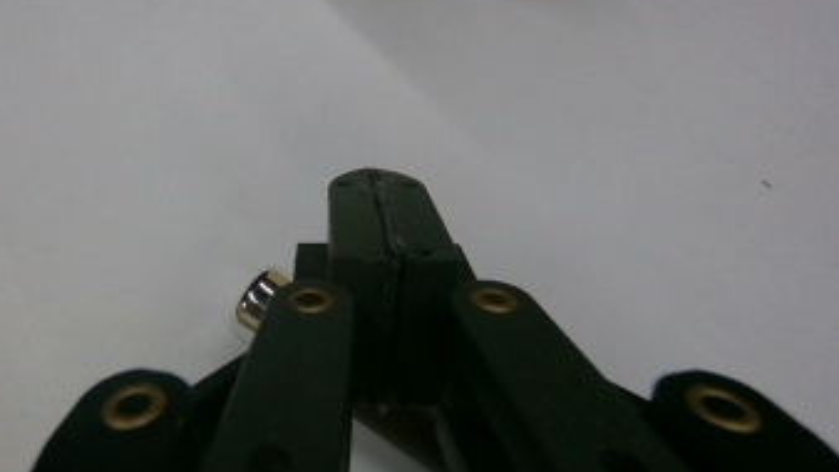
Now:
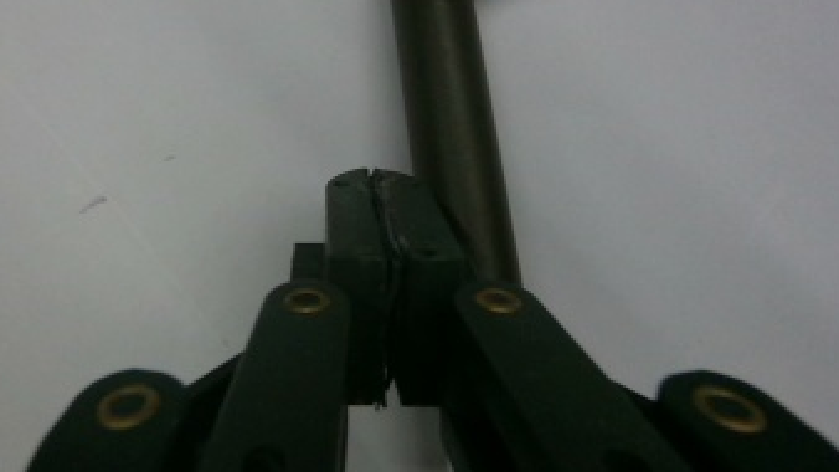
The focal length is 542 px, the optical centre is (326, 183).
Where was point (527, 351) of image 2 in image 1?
on the gripper
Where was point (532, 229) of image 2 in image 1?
out of view
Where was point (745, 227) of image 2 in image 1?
out of view
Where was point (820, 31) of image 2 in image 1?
out of view
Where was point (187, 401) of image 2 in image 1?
on the gripper
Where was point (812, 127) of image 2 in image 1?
out of view
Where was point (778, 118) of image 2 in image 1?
out of view
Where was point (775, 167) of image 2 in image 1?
out of view
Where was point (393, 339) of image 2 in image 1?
on the gripper
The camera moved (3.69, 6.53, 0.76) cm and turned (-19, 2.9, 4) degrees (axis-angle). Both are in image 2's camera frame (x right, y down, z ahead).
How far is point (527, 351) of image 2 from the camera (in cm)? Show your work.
Match in image 1: it moves with the camera, so can't triangulate
Depth by eye ≈ 6.0 cm
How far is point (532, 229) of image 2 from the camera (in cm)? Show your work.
Match in image 1: out of view, so can't triangulate
Depth by eye ≈ 12.1 cm
